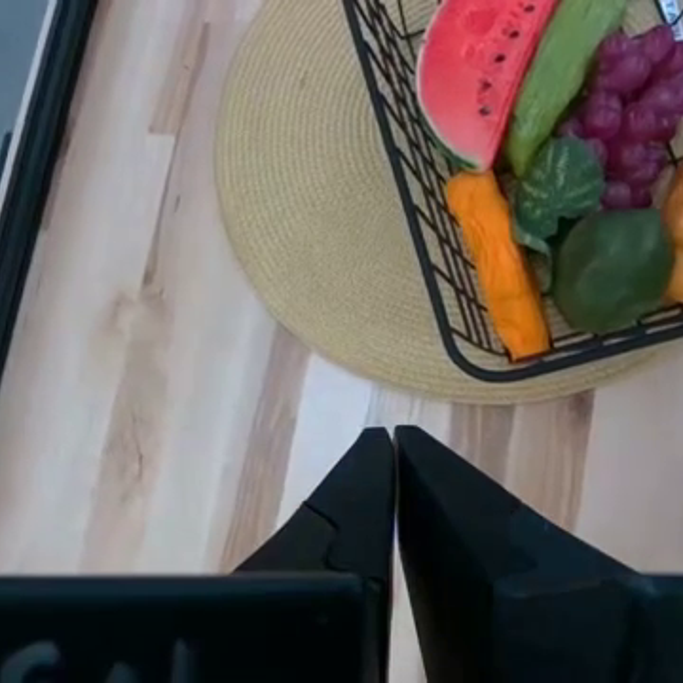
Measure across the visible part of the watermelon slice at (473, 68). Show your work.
True span ≈ 6.4 cm
Endpoints: (421, 48), (519, 86)
Span in the image = √((519 - 421)² + (86 - 48)²) = 105 px
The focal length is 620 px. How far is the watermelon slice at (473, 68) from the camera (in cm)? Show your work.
Distance from the camera = focal length × true span / span in the image = 620 × 6.4 / 105 = 37.8 cm
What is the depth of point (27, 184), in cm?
45.0
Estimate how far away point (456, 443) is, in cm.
37.3
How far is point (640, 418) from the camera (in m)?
0.352
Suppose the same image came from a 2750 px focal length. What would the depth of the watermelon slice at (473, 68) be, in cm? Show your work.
Distance from the camera = focal length × true span / span in the image = 2750 × 6.4 / 105 = 167.6 cm
